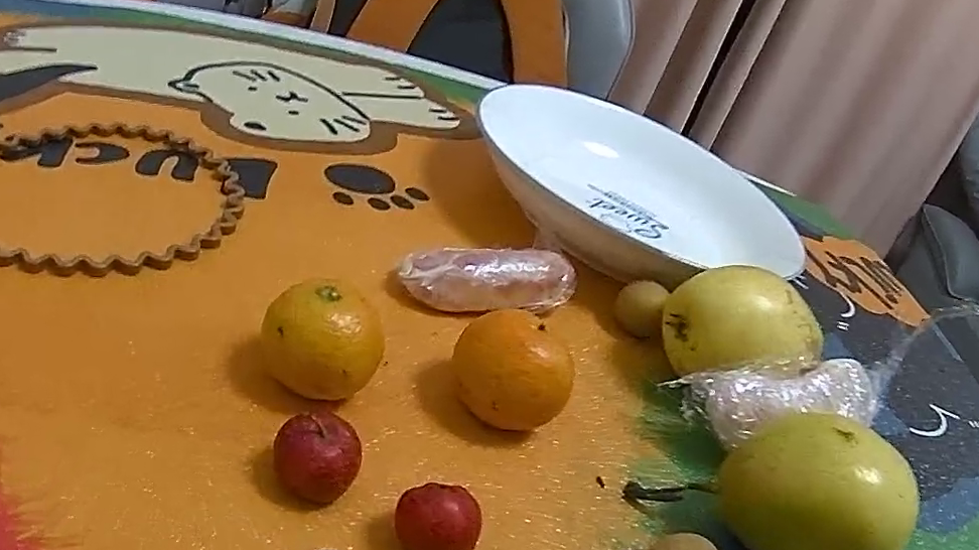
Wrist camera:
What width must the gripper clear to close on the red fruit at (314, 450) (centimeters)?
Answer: 2.6 cm
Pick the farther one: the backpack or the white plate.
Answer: the backpack
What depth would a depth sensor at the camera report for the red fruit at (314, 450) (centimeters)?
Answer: 20.6 cm
